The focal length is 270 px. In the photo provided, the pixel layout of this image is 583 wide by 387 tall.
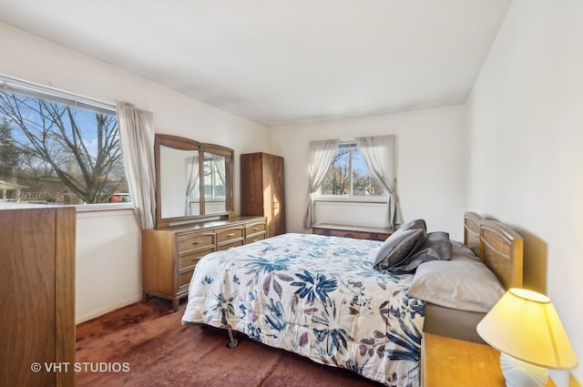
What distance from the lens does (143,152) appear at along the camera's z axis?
296 centimetres

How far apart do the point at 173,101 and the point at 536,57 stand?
350 centimetres

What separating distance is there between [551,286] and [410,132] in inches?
139

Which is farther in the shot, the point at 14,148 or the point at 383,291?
the point at 14,148

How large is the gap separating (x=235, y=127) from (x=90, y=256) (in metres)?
2.81

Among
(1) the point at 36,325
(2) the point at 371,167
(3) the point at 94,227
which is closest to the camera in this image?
(1) the point at 36,325

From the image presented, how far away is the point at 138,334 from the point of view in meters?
2.33

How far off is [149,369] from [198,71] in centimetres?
277

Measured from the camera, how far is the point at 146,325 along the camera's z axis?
250cm

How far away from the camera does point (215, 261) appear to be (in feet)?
7.54

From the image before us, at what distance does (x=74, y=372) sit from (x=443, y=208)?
4484mm

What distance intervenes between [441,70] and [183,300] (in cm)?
385

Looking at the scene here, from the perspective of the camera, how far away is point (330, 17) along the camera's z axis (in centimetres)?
200

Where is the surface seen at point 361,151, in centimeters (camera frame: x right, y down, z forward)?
(119, -72, 456)

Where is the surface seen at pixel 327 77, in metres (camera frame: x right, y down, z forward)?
(0.42, -1.34, 3.08)

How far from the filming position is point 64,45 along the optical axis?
94.7 inches

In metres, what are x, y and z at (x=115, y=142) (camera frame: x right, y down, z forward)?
(-1.89, -0.55, 2.85)

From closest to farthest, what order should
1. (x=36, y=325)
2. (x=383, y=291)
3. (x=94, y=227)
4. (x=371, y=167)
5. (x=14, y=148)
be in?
(x=36, y=325) → (x=383, y=291) → (x=14, y=148) → (x=94, y=227) → (x=371, y=167)

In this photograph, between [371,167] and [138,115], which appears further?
[371,167]

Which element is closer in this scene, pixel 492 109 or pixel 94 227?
pixel 492 109

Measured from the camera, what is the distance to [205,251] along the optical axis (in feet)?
10.5

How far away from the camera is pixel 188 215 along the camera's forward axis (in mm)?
3549

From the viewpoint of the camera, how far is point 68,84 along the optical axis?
245 cm
